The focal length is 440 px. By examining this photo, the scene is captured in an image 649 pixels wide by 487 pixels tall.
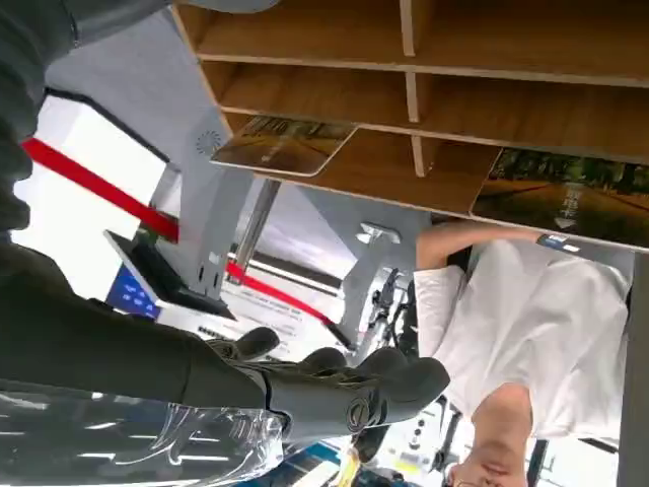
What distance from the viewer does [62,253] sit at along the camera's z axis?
3.31 metres

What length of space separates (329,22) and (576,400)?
99.6cm

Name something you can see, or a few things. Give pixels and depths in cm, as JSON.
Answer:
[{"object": "cards", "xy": [581, 198], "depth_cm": 13.1}]

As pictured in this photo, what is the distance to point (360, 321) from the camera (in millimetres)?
3625

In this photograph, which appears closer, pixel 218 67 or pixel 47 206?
pixel 218 67

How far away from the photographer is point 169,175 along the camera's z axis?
4.18 m

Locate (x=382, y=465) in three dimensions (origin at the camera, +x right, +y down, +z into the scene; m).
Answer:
(0.251, 0.953, 1.869)

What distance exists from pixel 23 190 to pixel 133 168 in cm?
93.7

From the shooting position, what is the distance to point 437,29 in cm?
15.0

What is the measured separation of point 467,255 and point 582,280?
0.863 feet

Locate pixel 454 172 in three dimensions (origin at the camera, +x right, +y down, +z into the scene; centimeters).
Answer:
(5.6, -3.0, 18.8)

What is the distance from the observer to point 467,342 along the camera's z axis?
974 mm

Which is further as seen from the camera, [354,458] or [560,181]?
[354,458]

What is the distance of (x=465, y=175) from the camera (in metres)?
0.19

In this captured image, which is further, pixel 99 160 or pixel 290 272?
pixel 290 272

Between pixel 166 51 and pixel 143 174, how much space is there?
197.6 cm

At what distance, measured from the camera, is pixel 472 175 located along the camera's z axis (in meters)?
0.18

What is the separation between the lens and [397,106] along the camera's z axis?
0.573ft
